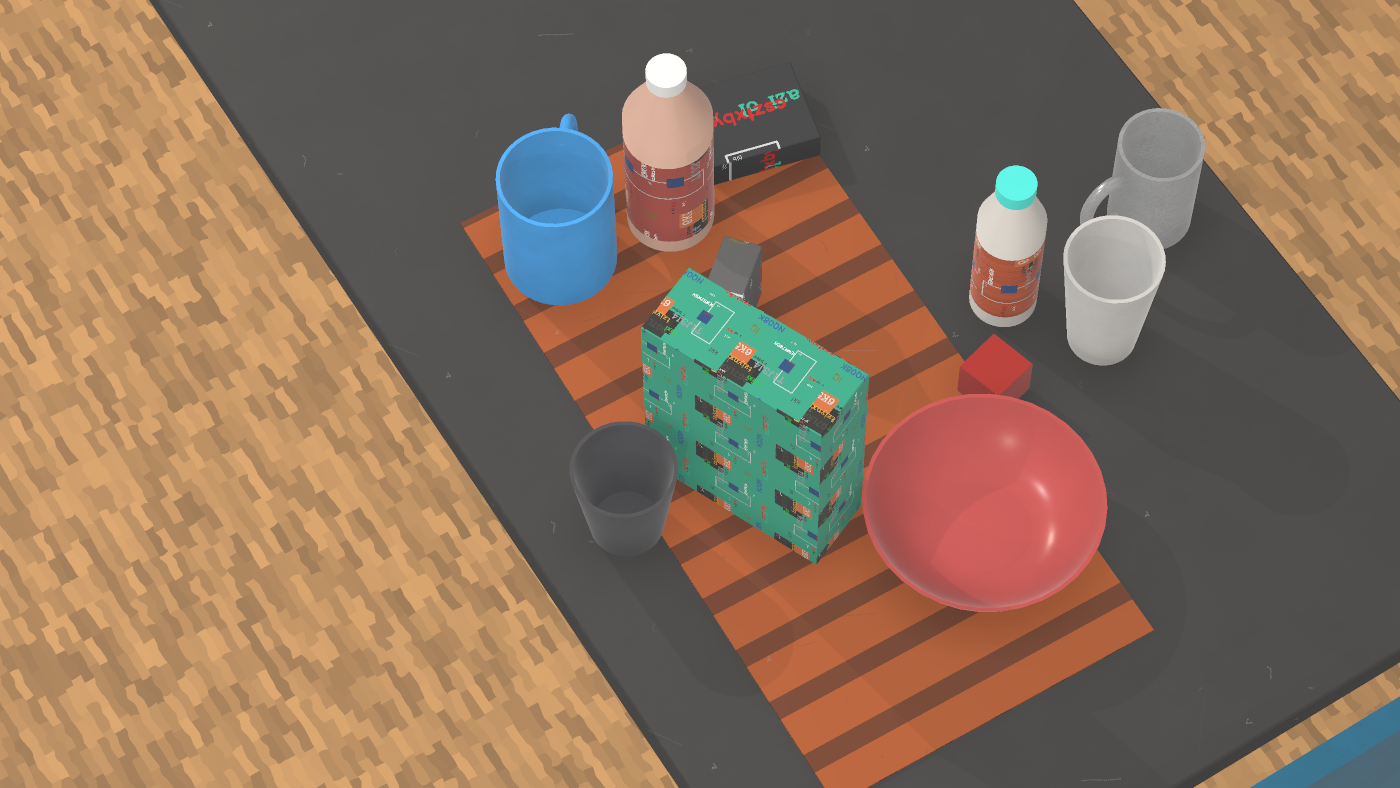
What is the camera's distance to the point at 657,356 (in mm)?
2664

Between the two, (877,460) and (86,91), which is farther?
(86,91)

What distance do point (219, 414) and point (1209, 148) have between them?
1.065 meters

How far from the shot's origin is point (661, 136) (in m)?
2.776

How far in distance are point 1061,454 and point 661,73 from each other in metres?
0.406

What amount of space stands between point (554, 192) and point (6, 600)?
1064mm

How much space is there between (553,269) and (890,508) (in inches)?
12.29

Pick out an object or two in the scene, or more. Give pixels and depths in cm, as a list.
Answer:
- cup (624, 485): 279.7 cm

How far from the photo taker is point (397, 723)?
143.98 inches

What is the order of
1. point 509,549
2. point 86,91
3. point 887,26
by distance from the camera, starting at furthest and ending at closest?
point 86,91
point 509,549
point 887,26

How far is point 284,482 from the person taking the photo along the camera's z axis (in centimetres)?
378.4

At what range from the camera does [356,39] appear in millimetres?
3006

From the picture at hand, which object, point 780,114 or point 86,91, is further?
point 86,91

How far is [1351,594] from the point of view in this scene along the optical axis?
9.069 ft

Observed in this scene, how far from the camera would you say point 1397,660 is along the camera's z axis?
275.9 centimetres

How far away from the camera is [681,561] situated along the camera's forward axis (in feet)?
9.121

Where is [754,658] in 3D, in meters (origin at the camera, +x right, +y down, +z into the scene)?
(0.039, 0.192, 2.742)

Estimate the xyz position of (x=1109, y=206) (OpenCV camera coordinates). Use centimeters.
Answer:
(31.4, -14.4, 290.3)
